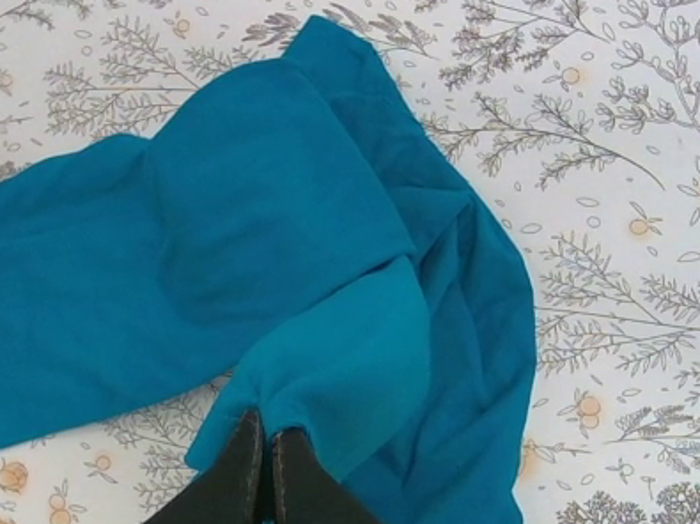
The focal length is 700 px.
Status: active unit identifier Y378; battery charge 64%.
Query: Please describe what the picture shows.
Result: A dark gripper holds part of a teal-blue piece of fabric that lies partly folded on a white surface decorated with a botanical pattern.
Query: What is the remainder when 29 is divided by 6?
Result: The remainder is five.
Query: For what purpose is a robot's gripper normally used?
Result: It is normally used for grasping and moving objects.
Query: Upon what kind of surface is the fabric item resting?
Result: On a white, plant-patterned surface.
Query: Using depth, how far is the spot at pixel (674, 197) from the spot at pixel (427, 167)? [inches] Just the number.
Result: 5.1
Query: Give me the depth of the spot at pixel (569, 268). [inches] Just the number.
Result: 15.0
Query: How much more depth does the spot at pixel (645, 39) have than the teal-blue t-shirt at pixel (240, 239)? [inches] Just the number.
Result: 2.9
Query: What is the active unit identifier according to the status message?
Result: The active unit identifier is Y378.
